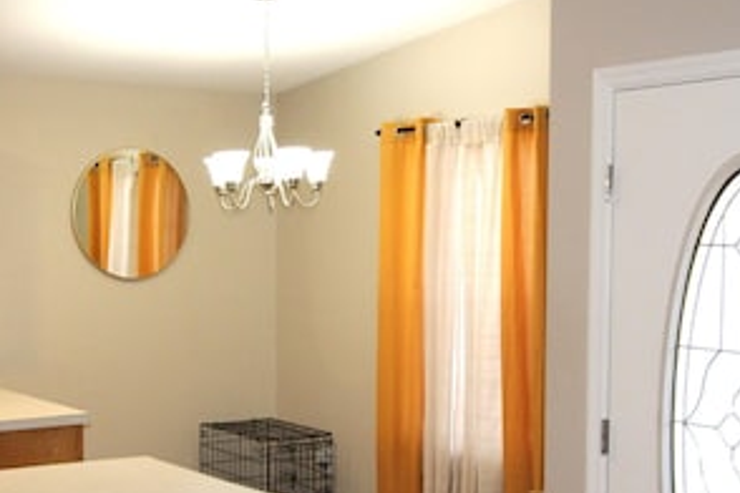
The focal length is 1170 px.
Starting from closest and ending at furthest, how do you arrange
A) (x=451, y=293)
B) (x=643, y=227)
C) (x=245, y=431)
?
(x=643, y=227), (x=451, y=293), (x=245, y=431)

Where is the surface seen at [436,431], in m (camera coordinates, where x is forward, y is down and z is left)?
(5.47, 0.86, -0.31)

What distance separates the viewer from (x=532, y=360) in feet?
16.3

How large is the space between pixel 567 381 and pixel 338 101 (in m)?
3.08

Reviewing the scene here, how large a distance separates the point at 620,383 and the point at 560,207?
54cm

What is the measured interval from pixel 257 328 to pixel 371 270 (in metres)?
1.02

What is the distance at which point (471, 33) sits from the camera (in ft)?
17.6

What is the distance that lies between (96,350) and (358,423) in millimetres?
1447

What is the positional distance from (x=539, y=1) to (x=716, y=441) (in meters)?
2.42

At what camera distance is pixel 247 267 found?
6.71 metres

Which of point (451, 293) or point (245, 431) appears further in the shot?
point (245, 431)

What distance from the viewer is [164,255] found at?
639 centimetres

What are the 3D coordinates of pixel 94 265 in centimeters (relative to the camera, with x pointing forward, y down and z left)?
(614, 10, 147)

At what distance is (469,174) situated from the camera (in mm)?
5288

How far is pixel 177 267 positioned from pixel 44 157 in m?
0.97

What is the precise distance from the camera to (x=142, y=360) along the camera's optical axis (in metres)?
6.31

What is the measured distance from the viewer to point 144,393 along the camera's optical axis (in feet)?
20.7

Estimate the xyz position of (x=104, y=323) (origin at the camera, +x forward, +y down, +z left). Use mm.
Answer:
(6175, 410, 1423)

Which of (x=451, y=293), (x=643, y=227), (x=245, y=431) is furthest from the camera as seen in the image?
(x=245, y=431)

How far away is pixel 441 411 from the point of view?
5423mm

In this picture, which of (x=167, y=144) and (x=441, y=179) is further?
(x=167, y=144)

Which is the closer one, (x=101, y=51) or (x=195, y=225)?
(x=101, y=51)

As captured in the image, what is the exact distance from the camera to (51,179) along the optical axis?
6.01 m
